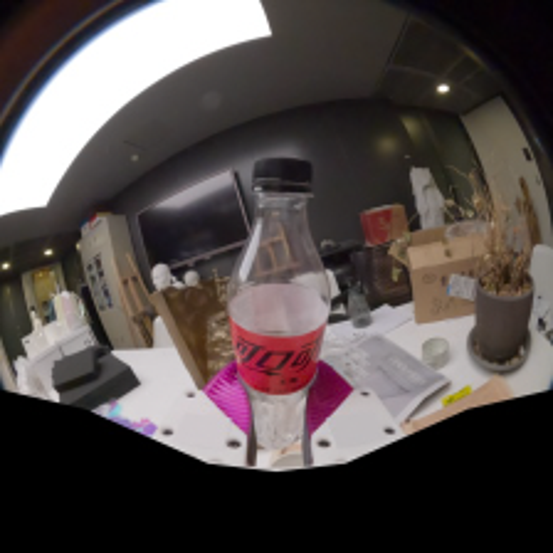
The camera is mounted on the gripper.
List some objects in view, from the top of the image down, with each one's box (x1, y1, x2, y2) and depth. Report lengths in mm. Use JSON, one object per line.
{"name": "wall-mounted television", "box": [138, 170, 249, 269], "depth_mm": 2297}
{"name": "cardboard box", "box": [360, 205, 407, 244], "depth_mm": 1754}
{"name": "cardboard box", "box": [407, 227, 484, 323], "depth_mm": 580}
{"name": "white sculpture", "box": [151, 264, 185, 291], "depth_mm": 2268}

